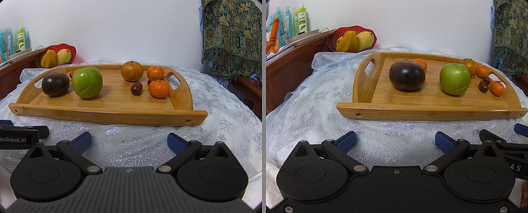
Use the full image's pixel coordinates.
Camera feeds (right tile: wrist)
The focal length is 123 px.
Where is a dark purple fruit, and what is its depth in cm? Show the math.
Location: (407, 75)
Edges: (388, 72), (425, 79)
Apparent size = sqrt((425 - 388)^2 + (79 - 72)^2) = 38 px
True size ≈ 6.5 cm
Distance = focal length * true size / apparent size = 123 * 6.5 / 38 = 21.0 cm
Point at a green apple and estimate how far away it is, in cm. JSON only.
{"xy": [454, 79], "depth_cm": 18.3}
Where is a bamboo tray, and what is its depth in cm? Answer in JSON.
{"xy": [429, 113], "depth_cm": 15.8}
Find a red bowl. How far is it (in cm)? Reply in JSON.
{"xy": [331, 41], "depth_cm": 42.3}
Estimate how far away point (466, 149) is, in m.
0.077
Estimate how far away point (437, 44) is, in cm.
60.2
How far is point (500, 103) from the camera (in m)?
0.201
